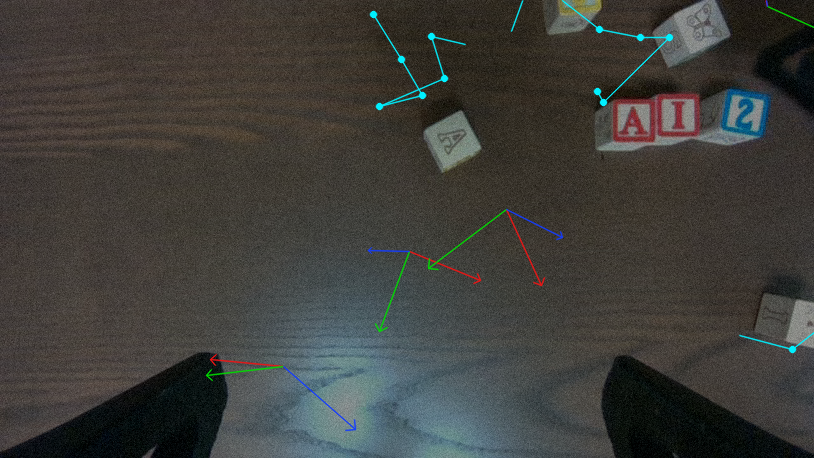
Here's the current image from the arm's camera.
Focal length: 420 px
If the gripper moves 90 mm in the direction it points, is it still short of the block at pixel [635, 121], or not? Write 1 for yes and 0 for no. 1
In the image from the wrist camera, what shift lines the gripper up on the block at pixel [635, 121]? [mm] Right by 155 mm; up by 15 mm.
